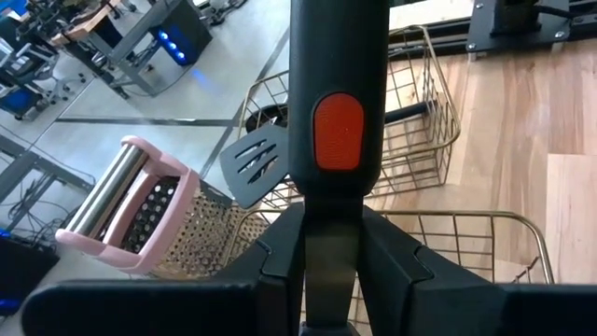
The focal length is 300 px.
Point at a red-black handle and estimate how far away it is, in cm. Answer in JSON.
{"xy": [338, 112], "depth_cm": 8.0}
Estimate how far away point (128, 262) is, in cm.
26.1
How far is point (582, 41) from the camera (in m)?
0.441
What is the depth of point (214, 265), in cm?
33.0
